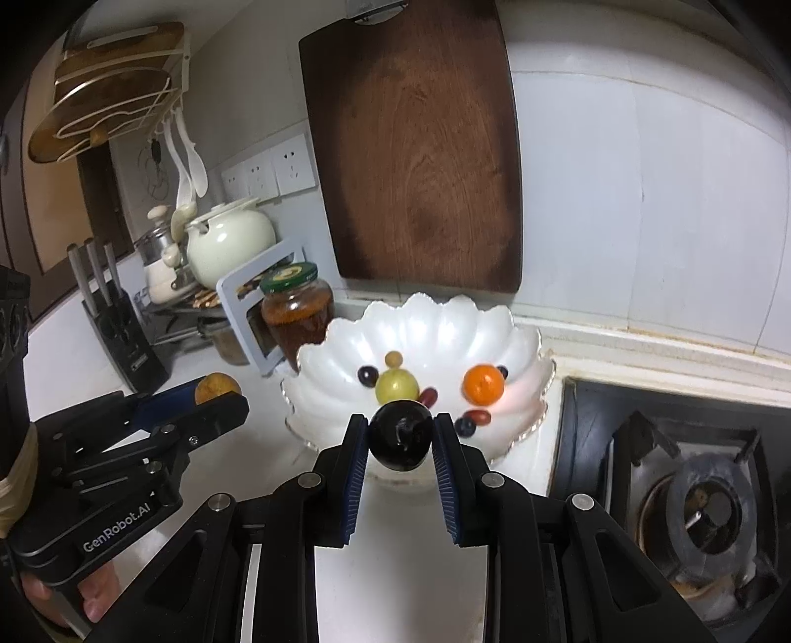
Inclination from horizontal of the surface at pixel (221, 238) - 79 degrees
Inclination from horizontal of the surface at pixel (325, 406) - 48 degrees
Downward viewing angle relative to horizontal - 30 degrees
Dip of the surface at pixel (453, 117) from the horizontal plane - 89 degrees
